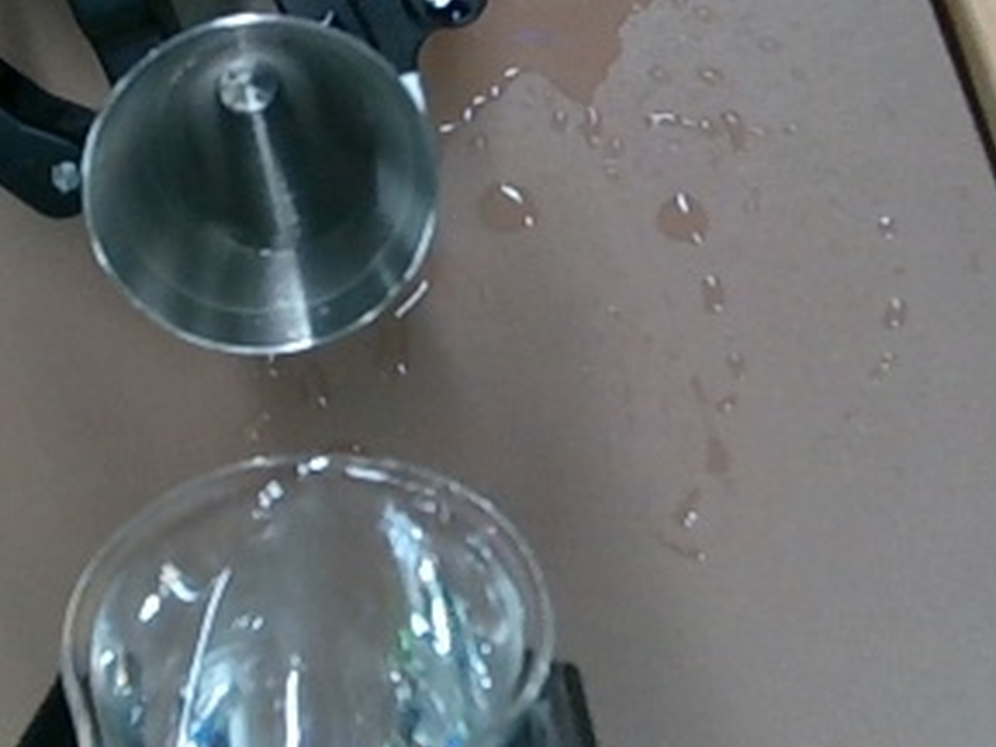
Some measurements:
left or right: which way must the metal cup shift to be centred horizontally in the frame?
right
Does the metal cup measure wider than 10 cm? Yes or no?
no
